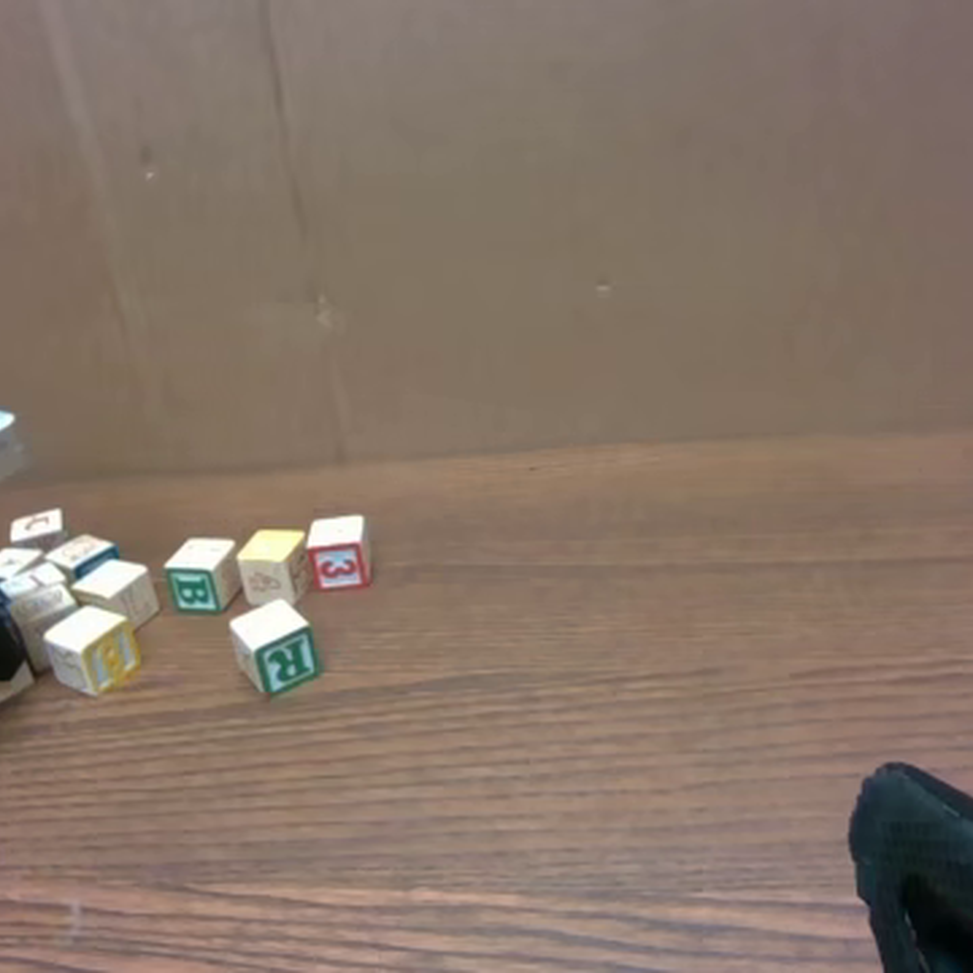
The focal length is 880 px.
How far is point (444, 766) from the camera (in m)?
0.36
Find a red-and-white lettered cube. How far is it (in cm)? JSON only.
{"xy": [339, 544], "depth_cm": 48.1}
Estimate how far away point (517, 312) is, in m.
0.59
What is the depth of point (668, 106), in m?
0.53
